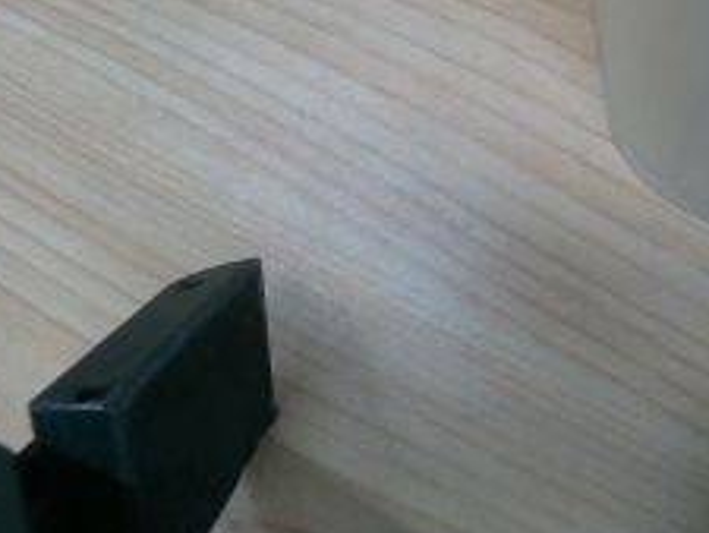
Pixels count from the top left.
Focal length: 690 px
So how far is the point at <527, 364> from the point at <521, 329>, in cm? roughly 0.6 cm
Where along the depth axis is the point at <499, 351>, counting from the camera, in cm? roughly 10.4 cm
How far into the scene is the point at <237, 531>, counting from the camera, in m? roughly 0.098 m
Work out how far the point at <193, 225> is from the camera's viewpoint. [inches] roughly 4.9 in
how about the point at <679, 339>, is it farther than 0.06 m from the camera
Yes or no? yes
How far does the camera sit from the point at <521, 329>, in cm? roughly 10.5 cm
